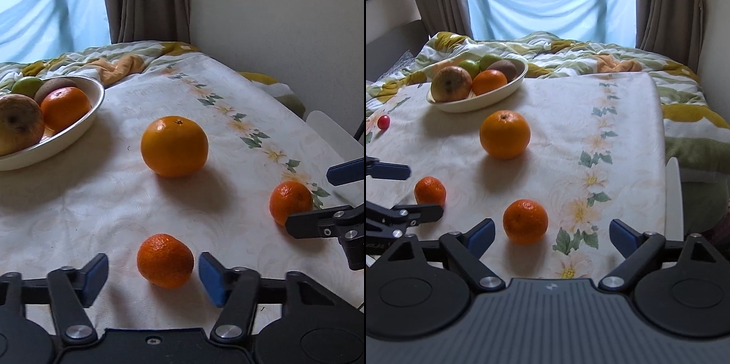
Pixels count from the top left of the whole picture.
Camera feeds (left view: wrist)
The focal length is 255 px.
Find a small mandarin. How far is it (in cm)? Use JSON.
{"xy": [165, 260], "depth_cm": 14.1}
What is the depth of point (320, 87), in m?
0.615
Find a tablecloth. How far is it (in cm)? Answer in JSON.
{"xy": [72, 209], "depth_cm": 20.2}
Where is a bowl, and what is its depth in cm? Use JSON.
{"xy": [83, 123], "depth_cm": 23.3}
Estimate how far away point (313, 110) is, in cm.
68.7
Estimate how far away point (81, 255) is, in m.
0.174
